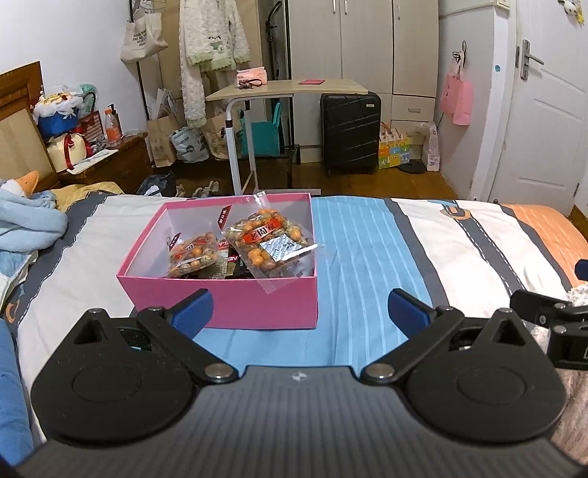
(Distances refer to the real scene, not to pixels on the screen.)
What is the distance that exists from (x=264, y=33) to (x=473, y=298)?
6.215 feet

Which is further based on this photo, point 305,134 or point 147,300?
point 305,134

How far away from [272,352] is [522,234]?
0.617 meters

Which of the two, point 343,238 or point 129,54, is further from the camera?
point 129,54

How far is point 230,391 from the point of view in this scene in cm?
5.0

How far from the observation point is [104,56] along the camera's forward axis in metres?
1.054

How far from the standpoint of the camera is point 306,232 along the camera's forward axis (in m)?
0.383

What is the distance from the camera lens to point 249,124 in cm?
129.3

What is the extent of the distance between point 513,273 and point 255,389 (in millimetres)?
565

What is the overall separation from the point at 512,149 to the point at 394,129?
2.782ft

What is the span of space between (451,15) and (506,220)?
154.6 centimetres

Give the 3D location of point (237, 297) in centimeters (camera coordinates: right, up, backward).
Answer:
(-7.6, -8.9, -33.7)

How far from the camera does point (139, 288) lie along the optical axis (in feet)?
1.108

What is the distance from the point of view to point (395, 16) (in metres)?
1.296

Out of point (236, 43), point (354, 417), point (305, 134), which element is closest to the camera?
point (354, 417)

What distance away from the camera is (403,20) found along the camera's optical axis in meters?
1.307

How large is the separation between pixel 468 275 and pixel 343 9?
65.69 inches

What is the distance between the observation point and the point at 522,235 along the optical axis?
493mm

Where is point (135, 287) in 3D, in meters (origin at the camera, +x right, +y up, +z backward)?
(-0.231, -0.086, -0.337)

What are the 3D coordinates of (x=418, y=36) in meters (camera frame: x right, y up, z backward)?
(0.805, 1.269, -1.365)

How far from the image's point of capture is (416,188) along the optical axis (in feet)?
5.268

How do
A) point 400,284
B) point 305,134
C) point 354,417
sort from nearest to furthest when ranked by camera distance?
point 354,417, point 400,284, point 305,134

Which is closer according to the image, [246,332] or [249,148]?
[246,332]
